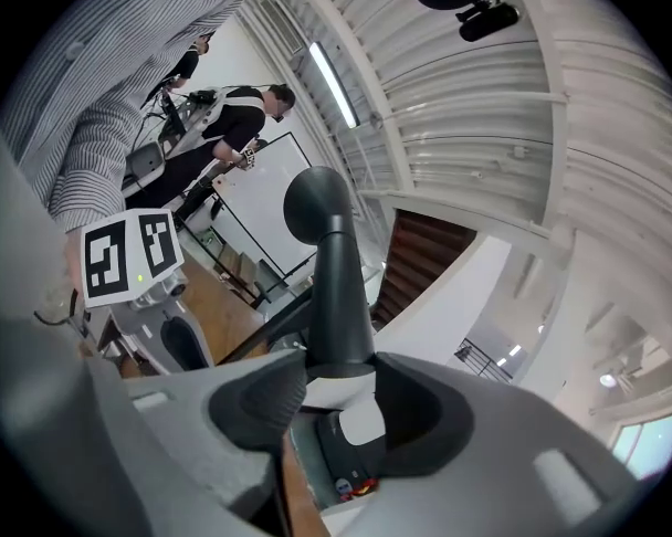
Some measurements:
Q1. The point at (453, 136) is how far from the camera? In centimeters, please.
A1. Maybe 110.9 centimeters.

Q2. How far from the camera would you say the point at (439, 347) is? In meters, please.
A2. 2.000 meters, roughly.

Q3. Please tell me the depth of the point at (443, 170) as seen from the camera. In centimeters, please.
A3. Roughly 148.5 centimeters from the viewpoint.

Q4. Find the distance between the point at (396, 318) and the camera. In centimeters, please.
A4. Maybe 119.4 centimeters.

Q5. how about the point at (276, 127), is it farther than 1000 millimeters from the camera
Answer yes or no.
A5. Yes.

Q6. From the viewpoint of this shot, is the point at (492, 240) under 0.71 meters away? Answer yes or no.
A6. No.

